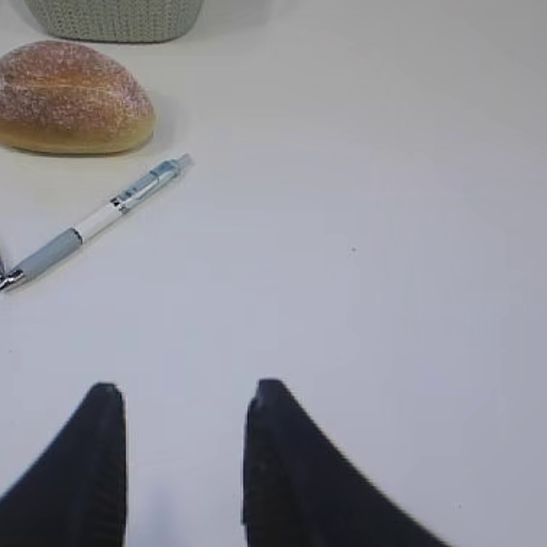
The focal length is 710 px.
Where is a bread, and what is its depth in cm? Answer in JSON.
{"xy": [55, 96], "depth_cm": 42.1}
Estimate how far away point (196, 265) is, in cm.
41.1
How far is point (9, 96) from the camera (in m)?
0.428
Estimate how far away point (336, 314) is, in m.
0.390
